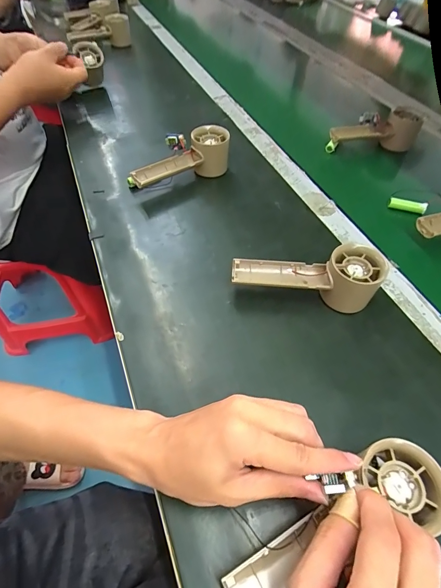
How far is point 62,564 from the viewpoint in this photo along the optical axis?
350 mm

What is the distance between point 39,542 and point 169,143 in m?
0.54

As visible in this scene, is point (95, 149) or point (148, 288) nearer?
point (148, 288)

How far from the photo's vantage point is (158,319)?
349 mm

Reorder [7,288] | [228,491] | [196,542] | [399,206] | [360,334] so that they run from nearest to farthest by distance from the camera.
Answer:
[228,491], [196,542], [360,334], [399,206], [7,288]

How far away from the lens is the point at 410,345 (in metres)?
0.34

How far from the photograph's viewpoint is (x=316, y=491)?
8.09 inches

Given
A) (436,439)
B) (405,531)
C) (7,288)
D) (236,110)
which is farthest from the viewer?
(7,288)

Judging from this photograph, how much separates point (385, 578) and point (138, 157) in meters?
0.59

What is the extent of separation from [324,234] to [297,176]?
0.13 m

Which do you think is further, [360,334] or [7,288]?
[7,288]

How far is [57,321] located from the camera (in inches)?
42.02

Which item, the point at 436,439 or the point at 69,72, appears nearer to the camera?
the point at 436,439

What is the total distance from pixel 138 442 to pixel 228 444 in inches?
2.96

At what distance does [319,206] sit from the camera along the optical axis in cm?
47.2

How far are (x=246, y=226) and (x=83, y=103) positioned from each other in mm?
513

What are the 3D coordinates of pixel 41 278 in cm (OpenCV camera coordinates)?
(-72.2, -6.2, 130.5)

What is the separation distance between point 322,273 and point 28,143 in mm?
706

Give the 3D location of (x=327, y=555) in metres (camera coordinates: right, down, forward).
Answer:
(0.059, 0.144, 0.179)

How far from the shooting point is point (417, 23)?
1106mm

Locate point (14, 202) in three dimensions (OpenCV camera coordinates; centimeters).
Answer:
(-43.7, -19.5, 68.9)

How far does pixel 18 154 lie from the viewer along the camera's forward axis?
694 mm

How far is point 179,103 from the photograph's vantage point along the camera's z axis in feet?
2.38
